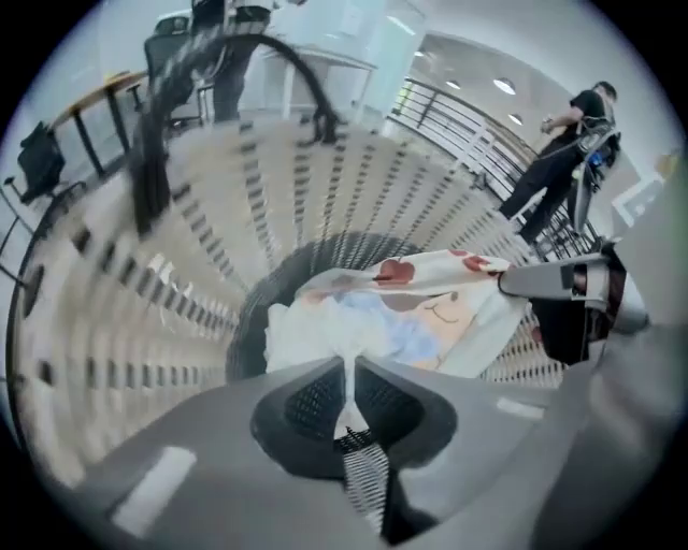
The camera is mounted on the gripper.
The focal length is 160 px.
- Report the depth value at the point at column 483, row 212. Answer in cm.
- 18.9 centimeters
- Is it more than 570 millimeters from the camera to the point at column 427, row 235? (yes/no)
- no
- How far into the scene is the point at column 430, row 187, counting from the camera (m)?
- 0.193 meters
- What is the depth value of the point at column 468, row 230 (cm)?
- 21.8 centimeters
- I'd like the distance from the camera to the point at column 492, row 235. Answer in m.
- 0.193 meters
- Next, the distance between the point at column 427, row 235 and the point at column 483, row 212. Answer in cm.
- 9.9 centimeters
